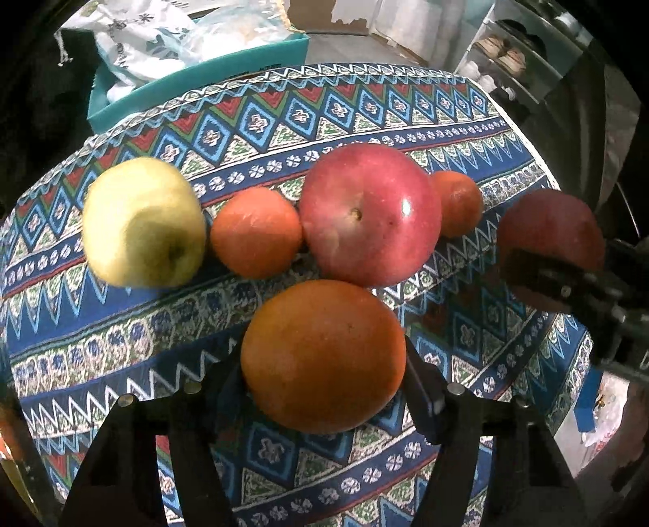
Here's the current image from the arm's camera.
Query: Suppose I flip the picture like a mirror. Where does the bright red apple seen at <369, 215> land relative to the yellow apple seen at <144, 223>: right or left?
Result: left
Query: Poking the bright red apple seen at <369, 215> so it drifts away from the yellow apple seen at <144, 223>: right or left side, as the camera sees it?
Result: left
